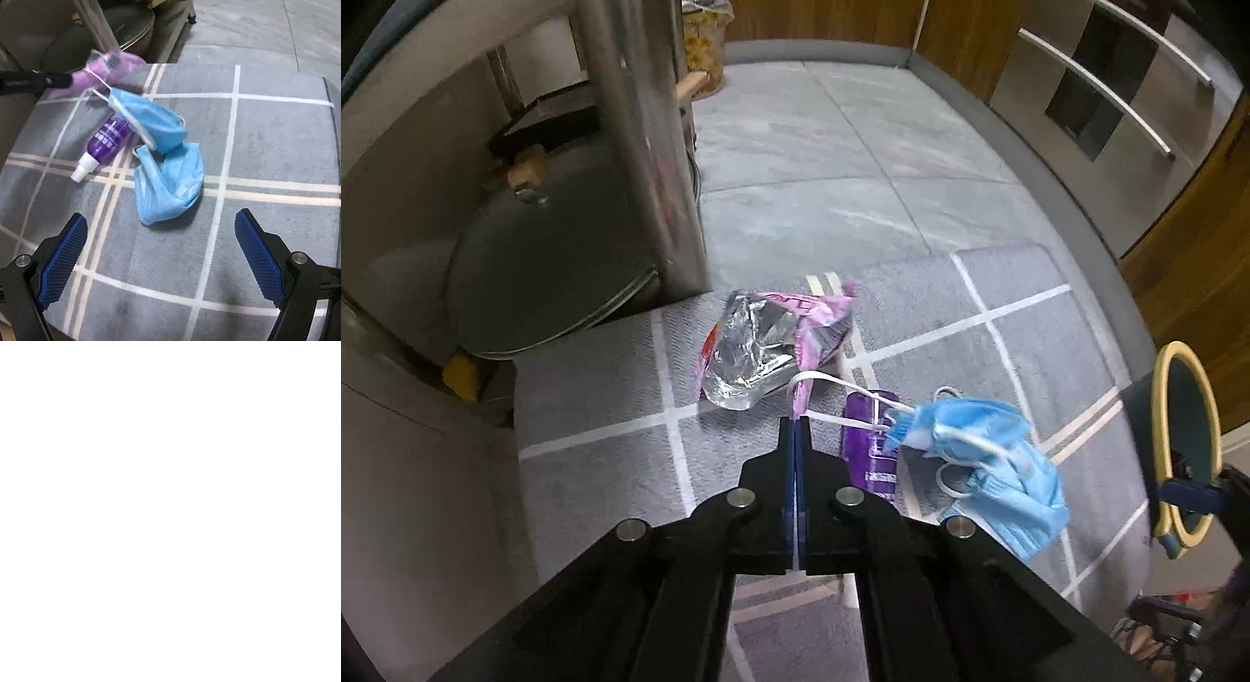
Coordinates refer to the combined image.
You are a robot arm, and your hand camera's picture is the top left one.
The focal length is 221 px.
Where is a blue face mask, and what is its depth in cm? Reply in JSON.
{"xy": [146, 117], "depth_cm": 21.8}
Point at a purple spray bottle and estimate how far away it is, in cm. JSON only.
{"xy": [108, 139], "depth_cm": 26.0}
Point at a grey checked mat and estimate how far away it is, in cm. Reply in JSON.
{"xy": [269, 142], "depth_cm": 22.9}
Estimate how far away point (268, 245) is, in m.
0.080
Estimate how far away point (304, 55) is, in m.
0.575
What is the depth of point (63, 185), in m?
0.277
